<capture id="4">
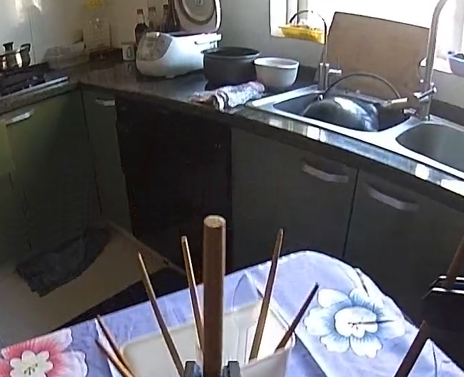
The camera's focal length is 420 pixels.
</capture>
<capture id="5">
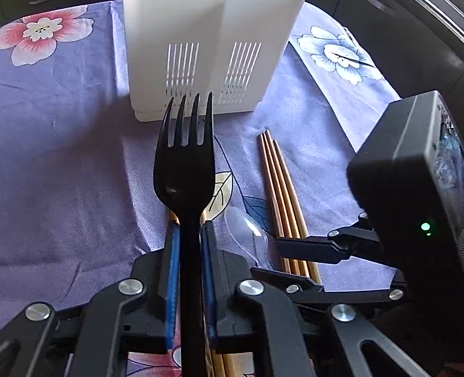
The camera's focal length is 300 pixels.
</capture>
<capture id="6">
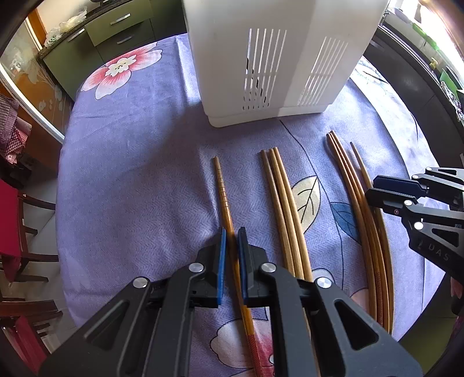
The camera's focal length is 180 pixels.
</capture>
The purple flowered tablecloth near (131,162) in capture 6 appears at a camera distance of 0.15 meters.
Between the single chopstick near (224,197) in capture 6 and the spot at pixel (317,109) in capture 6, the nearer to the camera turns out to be the single chopstick near (224,197) in capture 6.
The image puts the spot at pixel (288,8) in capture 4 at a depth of 1.66 meters.
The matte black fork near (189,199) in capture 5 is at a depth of 0.12 meters.
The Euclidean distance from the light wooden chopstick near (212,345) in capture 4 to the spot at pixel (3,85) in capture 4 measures 1.92 meters.
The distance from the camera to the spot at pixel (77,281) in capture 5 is 0.20 meters.
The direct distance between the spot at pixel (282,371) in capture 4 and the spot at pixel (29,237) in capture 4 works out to 1.73 meters.
